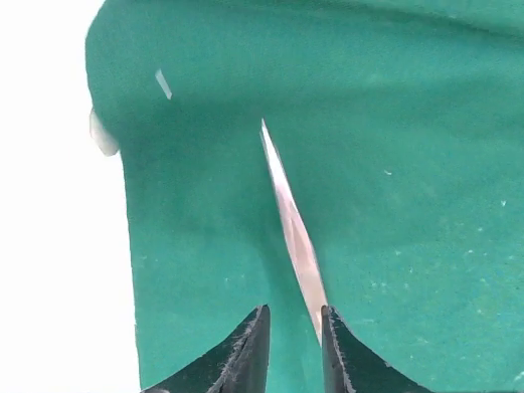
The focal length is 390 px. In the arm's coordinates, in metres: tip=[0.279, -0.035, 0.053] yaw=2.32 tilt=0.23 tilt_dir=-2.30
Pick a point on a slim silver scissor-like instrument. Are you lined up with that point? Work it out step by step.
Slim silver scissor-like instrument: pixel (297, 238)
Where the gripper would land: (301, 248)
Gap right in the picture ≈ -0.002 m
Gap up in the picture ≈ 0.005 m
Picture right, in the arm's axes = (cos(yaw), sin(yaw)) = (cos(2.32), sin(2.32)) = (-0.681, 0.732)
Picture up, in the arm's axes = (-sin(yaw), cos(yaw)) = (-0.732, -0.681)
Move = gap right * picture right + gap up * picture up = -0.002 * (-0.681, 0.732) + 0.005 * (-0.732, -0.681) = (-0.002, -0.005) m
Goal = tip + move = (0.279, -0.035) + (-0.002, -0.005) = (0.277, -0.040) m
Length of the move = sqrt((-0.002)^2 + (-0.005)^2) = 0.005 m
Lined up (within 0.02 m)? 0.005 < 0.02, so yes
